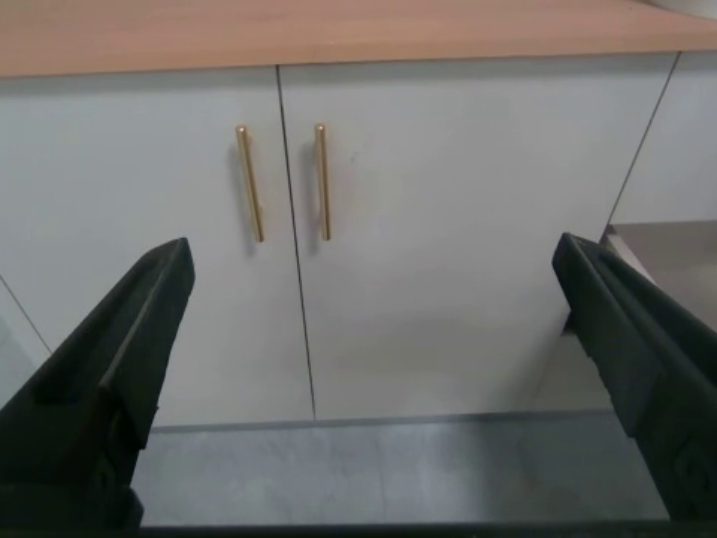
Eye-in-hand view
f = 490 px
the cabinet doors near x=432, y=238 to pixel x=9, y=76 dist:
0.50 meters.
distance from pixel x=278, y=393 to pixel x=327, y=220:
0.42 meters.
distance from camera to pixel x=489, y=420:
1.08 meters.
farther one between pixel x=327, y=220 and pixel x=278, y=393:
Pixel x=278, y=393.
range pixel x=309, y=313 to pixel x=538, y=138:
0.39 meters.
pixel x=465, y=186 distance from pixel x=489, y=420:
0.67 meters.
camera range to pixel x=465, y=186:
0.60 meters.
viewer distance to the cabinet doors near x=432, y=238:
0.65 meters.
